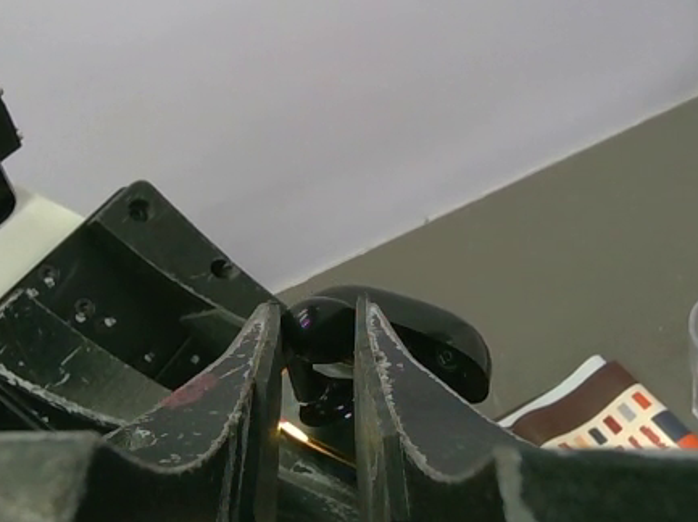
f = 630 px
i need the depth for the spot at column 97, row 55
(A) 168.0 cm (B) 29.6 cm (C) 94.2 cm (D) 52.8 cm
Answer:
D
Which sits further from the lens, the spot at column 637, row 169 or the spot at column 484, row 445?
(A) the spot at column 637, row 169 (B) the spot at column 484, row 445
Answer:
A
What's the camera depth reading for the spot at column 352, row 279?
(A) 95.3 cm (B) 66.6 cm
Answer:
B
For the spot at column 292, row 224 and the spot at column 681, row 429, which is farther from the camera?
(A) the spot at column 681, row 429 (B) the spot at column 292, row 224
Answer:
B
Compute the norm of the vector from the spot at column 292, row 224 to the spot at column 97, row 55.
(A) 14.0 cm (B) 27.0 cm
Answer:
B
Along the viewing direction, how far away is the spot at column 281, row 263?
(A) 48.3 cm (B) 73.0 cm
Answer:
B
